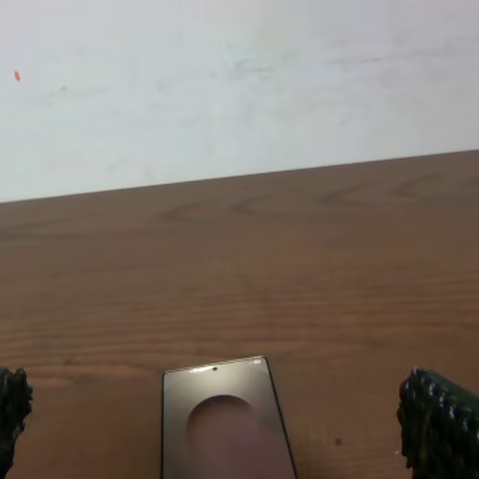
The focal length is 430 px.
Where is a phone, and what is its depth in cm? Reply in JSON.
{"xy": [225, 438], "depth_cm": 26.8}
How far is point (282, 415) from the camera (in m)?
0.279
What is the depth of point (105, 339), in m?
0.356
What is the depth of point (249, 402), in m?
0.284
